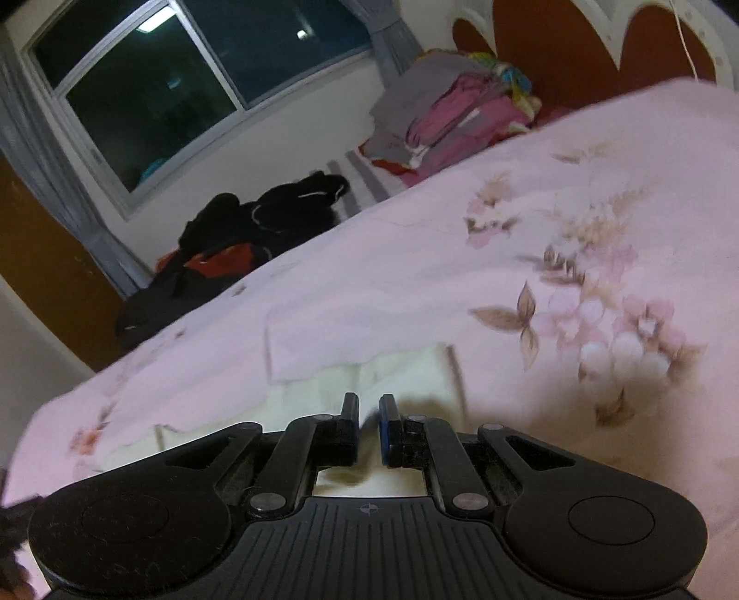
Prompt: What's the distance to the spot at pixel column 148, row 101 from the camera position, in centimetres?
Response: 126.9

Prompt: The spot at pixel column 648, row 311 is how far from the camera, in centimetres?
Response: 17.3

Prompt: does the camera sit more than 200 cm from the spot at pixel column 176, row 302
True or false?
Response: False

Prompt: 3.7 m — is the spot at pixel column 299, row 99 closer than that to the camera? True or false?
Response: True

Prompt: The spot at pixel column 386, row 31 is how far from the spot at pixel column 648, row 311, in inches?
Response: 69.0

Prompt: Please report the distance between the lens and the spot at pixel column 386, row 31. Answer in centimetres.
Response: 123.2

